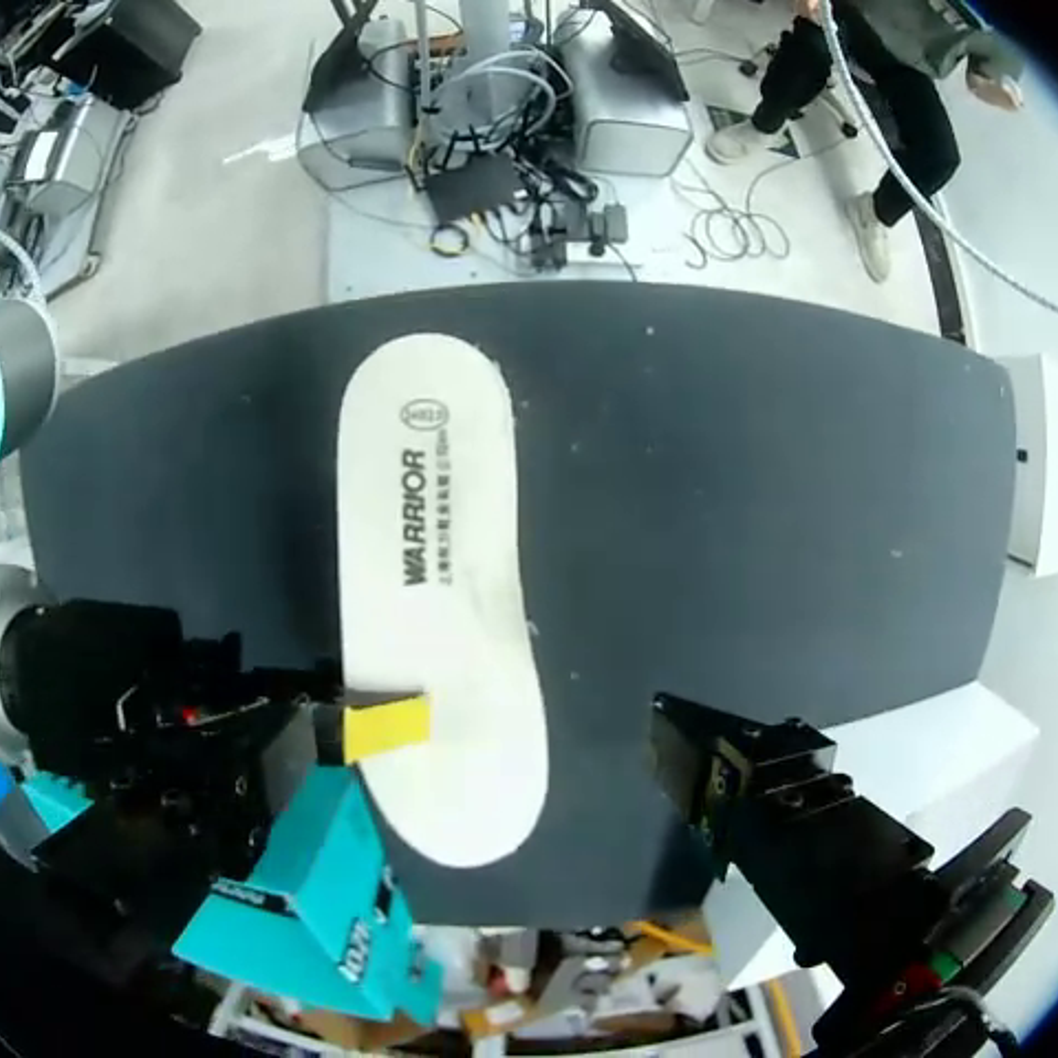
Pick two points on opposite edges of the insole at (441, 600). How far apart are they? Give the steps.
Actual size ≈ 6.9 cm
Endpoints: (342, 612), (522, 592)
Apparent size = √((522 - 342)² + (612 - 592)²) = 181 px
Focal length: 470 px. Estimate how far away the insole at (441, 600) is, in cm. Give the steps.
Depth = focal length × actual size / apparent size = 470 × 6.9 / 181 = 17.9 cm
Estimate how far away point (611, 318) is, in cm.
28.3
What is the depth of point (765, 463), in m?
0.29
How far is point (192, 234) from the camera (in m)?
0.94
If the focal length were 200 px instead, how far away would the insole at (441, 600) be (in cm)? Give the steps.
Depth = focal length × actual size / apparent size = 200 × 6.9 / 181 = 7.6 cm
